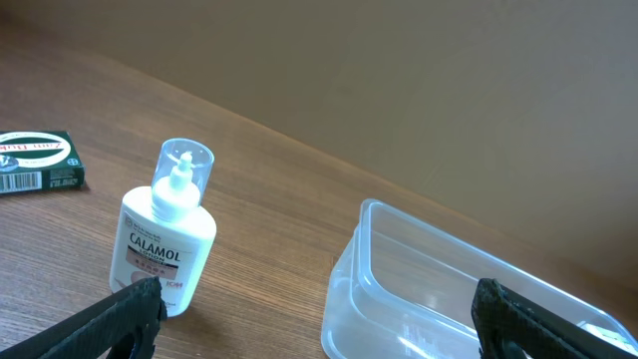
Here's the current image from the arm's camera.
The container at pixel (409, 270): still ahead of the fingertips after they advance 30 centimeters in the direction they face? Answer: no
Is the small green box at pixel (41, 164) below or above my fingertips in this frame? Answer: The small green box at pixel (41, 164) appears above the fingertips in the frame.
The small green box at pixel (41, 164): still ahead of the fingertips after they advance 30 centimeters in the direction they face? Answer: no
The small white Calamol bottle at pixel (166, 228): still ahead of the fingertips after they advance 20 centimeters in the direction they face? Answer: no
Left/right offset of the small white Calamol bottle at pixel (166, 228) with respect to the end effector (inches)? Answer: Should be 3.6 inches left.
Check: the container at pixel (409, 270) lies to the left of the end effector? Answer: no
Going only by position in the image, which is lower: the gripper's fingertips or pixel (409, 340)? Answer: Pixel (409, 340) is lower in the image.
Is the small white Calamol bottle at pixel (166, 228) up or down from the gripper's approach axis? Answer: In gripper coordinates, pointing straight at the small white Calamol bottle at pixel (166, 228) requires the gripper to move down.
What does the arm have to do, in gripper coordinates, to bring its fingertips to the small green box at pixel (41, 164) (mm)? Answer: The fingertips will meet the small green box at pixel (41, 164) after a gripper-frame move of 241 millimeters left, 37 millimeters down and 183 millimeters forward.
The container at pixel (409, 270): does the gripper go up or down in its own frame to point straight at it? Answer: In the end effector's frame, pointing straight at the container at pixel (409, 270) requires the gripper to move down.
